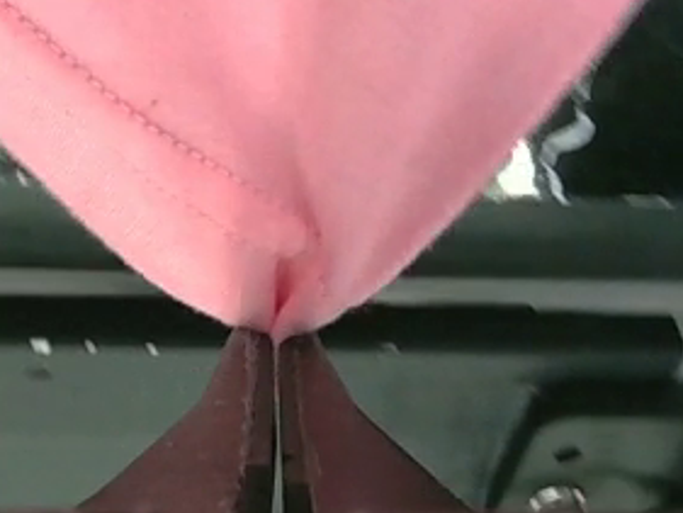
depth to pixel 531,137	16.8 cm
pixel 219,195 depth (from camera)	14.4 cm
camera range to pixel 548,451	22.4 cm
foreground pick, pixel 244,397 vs pixel 178,258	Pixel 244,397
spatial distance pixel 125,181 to pixel 183,108	1.5 cm
depth of pixel 125,181	14.4 cm
depth to pixel 183,108	14.1 cm
